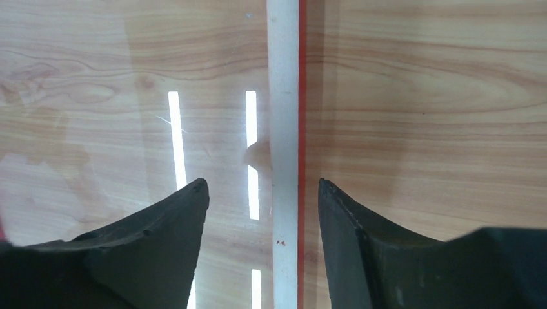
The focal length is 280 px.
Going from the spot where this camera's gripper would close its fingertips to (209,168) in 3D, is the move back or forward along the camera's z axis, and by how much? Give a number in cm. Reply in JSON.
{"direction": "forward", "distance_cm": 4.0}

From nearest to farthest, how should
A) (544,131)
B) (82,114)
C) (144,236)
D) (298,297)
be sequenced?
(144,236) < (544,131) < (298,297) < (82,114)

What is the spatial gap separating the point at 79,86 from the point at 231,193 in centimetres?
14.0

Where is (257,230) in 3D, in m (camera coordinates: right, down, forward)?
(-0.009, 0.053, 0.191)

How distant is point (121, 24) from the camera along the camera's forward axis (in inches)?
7.11

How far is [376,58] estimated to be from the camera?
14.2 centimetres

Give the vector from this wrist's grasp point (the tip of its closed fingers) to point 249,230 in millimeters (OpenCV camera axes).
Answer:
(-9, 36, 44)

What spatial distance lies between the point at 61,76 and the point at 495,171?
28.8 centimetres

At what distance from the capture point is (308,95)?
6.17 inches

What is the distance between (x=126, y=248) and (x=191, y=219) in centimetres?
5.1

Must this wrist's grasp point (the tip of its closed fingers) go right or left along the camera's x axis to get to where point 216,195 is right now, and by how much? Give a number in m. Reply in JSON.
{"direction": "left", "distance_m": 0.032}

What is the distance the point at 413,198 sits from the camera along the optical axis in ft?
0.507

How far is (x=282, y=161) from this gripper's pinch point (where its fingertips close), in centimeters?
1.9

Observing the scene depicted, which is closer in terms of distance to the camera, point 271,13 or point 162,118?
point 271,13

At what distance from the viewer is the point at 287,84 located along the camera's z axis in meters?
0.143

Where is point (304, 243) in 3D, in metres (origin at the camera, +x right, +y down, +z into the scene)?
(0.022, 0.060, 0.183)

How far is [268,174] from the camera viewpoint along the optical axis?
177 millimetres

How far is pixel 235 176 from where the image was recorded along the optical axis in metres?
0.185

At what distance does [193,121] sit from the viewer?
183 millimetres

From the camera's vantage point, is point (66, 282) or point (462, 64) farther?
point (462, 64)

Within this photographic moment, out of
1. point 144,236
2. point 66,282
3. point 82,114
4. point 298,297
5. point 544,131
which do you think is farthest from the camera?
point 82,114

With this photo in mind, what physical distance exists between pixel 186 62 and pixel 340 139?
0.106 m

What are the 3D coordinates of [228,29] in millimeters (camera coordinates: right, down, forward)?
(-24, -72, 161)

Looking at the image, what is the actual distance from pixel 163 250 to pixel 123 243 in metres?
0.025

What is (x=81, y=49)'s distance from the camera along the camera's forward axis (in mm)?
195

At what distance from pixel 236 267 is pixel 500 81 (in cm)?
19.5

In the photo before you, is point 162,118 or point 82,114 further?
point 82,114
